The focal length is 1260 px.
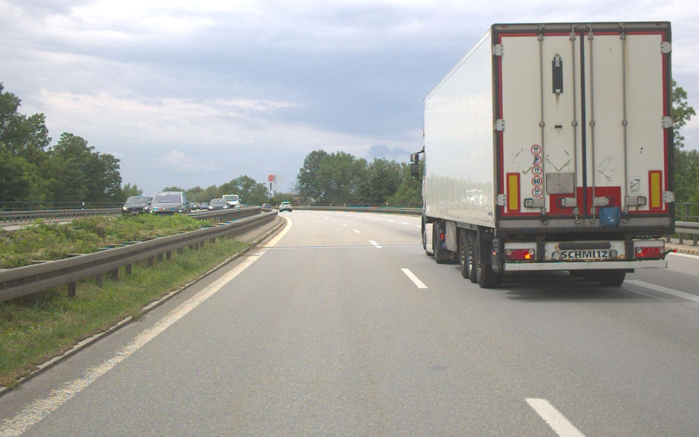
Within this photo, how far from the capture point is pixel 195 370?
469 inches

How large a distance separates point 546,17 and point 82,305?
716cm

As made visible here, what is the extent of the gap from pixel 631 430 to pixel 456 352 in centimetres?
453

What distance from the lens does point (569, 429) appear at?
28.6 ft

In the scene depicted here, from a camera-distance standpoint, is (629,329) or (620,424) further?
(629,329)

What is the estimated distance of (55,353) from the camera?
12188mm

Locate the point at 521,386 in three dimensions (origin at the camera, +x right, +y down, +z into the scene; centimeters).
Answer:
(148, 143, 1082)

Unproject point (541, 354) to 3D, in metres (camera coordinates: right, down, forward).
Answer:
(1.98, 1.38, 12.95)

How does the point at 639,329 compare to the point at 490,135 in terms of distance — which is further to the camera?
the point at 490,135

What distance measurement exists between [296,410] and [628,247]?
10.7m

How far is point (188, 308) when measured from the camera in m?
18.9

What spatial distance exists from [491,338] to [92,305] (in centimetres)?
540

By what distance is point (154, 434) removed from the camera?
28.2 feet

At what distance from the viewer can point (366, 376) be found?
11379 millimetres

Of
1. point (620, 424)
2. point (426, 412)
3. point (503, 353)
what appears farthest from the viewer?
point (503, 353)

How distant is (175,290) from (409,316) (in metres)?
5.14

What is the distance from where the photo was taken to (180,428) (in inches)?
348

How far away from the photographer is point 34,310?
1522 centimetres

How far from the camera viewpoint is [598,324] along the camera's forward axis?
1577 cm

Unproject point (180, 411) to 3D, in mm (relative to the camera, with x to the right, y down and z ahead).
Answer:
(-1268, 1440, 9471)

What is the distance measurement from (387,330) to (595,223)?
3.49m

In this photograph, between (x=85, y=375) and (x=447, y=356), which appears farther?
(x=447, y=356)

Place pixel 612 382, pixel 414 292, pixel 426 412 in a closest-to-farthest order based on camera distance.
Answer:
pixel 426 412 → pixel 612 382 → pixel 414 292
